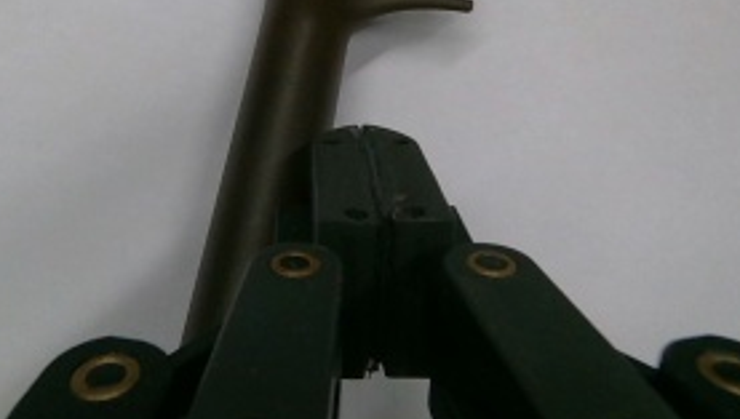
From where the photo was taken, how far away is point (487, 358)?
0.062 m

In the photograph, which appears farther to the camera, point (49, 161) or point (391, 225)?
point (49, 161)

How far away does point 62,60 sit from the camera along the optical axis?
117 mm

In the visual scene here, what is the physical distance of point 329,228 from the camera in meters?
0.076

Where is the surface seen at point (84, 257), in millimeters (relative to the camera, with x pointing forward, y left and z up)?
(107, 54, -9)

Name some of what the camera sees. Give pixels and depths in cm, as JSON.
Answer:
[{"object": "comb", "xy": [289, 84], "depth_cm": 10.0}]

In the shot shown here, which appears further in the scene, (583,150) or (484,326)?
(583,150)

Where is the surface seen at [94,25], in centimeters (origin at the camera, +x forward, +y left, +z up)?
(12.1, 6.1, 4.1)

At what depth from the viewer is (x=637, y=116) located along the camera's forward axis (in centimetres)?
14.3

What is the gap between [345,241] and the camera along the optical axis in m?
0.077

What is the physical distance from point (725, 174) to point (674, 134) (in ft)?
0.048

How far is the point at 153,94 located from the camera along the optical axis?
0.119 meters

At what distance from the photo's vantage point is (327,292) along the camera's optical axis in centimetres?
6.6

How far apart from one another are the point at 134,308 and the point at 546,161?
0.093 meters

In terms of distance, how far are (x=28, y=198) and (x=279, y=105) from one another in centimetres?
5.4

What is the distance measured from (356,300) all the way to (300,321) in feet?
0.060

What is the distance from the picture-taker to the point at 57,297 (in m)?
0.104

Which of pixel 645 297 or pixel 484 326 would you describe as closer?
pixel 484 326
